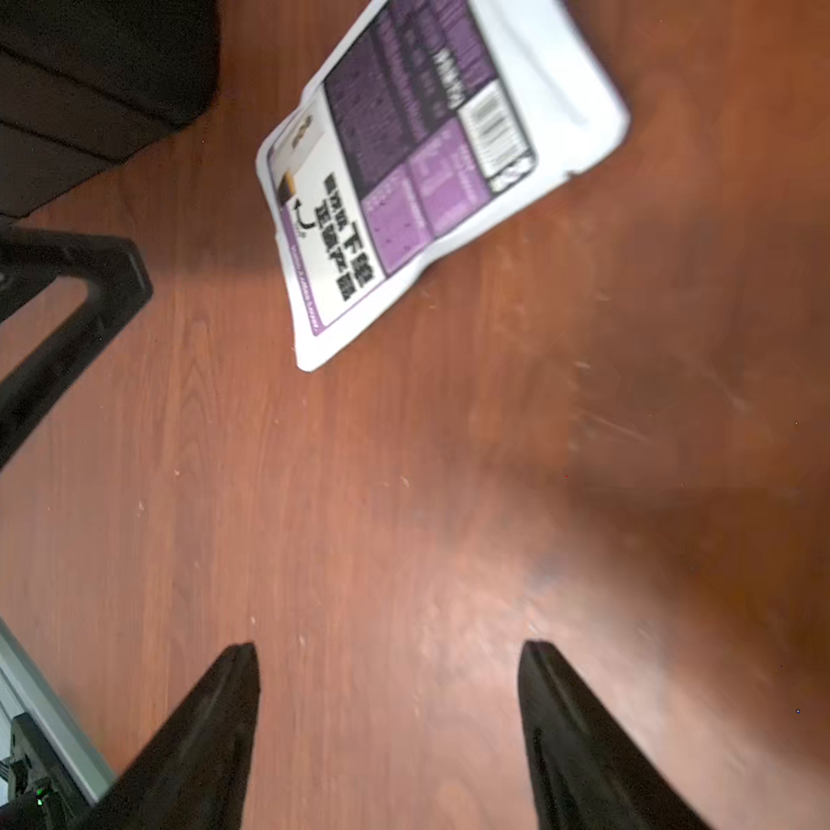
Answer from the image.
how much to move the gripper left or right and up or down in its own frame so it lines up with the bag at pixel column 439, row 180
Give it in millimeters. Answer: 13 mm right, then 82 mm up
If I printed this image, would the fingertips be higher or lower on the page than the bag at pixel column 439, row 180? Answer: lower
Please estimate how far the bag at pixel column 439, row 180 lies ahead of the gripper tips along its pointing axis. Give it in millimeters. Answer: 90 mm
